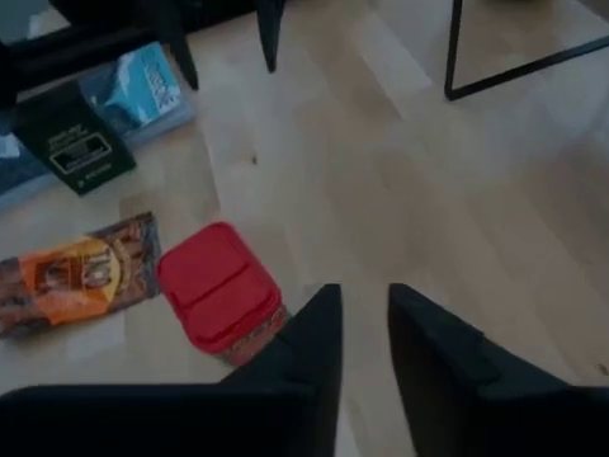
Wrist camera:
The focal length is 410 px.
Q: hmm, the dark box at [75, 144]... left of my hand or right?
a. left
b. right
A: a
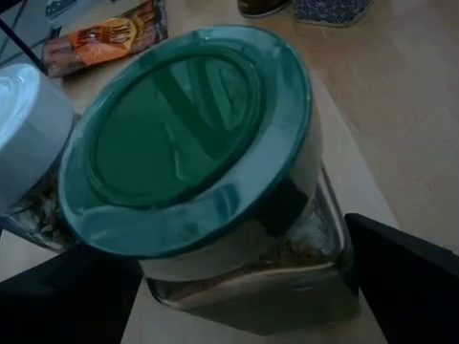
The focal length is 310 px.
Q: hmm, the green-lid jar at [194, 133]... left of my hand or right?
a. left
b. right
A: a
